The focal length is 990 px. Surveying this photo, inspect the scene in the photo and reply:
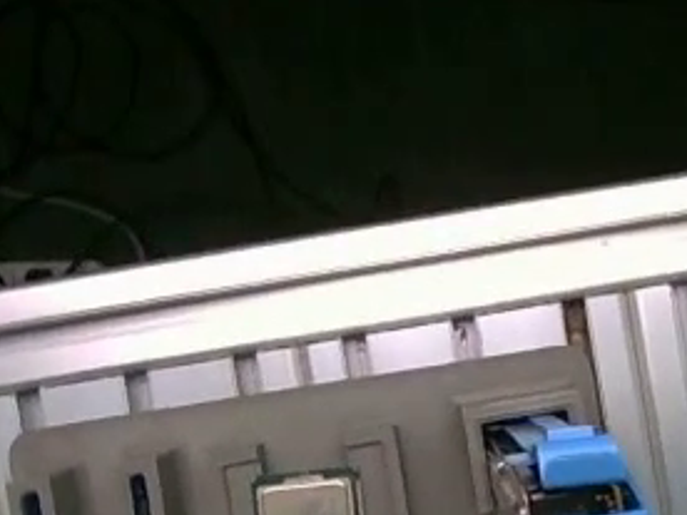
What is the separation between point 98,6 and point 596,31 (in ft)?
1.978

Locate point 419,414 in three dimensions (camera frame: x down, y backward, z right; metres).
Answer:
(0.055, -0.341, 0.027)

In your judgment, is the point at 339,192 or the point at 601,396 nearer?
the point at 601,396

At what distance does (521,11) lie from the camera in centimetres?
120.8

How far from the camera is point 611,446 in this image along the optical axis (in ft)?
0.615

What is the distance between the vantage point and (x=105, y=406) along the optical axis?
1.184ft

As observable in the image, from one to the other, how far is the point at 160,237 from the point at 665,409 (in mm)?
958

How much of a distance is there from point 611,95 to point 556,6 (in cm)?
12.7

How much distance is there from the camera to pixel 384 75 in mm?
1219

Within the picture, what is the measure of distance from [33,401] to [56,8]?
997 millimetres

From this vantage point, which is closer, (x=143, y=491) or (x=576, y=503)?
(x=576, y=503)

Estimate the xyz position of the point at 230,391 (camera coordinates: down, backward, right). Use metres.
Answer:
(0.048, -0.355, -0.040)

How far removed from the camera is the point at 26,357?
1.206ft

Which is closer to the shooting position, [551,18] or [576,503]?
[576,503]

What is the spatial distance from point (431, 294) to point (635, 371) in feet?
0.258

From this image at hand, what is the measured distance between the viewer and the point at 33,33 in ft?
4.184

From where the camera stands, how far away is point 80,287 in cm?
36.7

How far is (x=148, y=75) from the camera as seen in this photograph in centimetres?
125.3

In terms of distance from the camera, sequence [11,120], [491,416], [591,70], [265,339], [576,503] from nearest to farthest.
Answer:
1. [576,503]
2. [491,416]
3. [265,339]
4. [591,70]
5. [11,120]

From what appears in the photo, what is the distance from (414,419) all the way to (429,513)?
0.033 m

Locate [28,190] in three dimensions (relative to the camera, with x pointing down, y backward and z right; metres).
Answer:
(-0.078, -1.260, -0.377)

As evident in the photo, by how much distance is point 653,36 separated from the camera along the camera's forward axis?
1189 millimetres

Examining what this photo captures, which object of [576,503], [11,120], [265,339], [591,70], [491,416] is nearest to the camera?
[576,503]
